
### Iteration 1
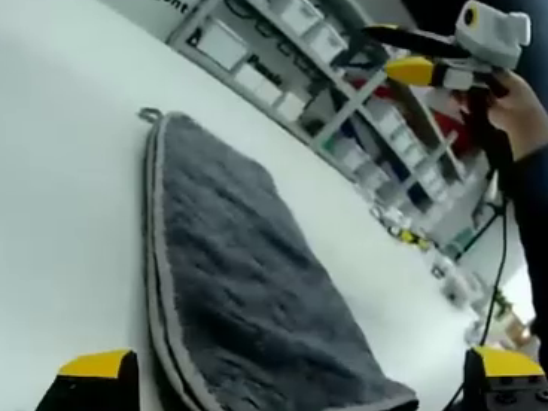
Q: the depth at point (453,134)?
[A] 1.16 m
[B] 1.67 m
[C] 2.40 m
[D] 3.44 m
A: D
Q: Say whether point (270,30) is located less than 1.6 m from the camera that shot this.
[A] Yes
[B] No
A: B
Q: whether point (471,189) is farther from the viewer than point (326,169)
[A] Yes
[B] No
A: A

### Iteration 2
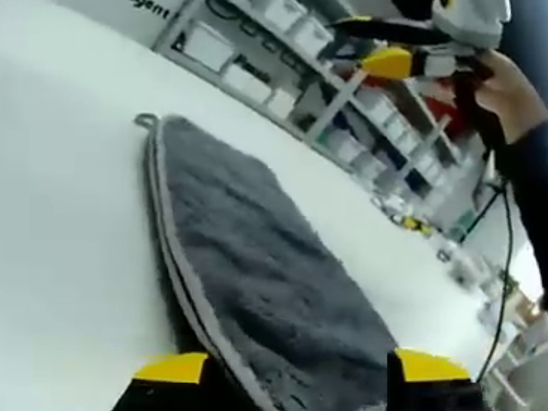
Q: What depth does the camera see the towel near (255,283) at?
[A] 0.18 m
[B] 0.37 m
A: A

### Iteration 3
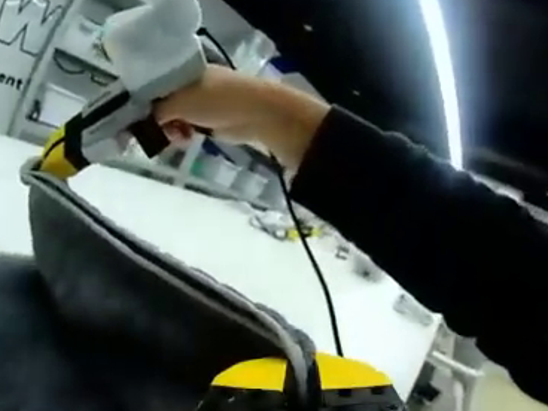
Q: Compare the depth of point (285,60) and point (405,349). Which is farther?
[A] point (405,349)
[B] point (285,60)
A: B
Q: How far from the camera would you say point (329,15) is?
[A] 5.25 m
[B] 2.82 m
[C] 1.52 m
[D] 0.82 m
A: B
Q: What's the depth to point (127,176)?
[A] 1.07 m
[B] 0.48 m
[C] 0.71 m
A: A
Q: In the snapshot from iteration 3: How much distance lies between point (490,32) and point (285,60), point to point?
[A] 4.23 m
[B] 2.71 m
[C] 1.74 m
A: B
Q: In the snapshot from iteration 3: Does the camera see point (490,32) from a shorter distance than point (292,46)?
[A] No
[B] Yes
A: B
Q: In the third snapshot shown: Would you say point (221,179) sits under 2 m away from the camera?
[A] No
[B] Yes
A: A
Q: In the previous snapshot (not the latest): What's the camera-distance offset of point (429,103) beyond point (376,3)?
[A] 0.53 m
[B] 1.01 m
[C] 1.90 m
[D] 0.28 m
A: B
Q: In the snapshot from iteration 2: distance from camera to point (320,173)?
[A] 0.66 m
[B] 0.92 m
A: B
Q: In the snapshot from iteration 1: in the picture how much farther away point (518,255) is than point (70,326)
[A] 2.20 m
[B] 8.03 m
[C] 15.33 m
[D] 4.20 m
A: D
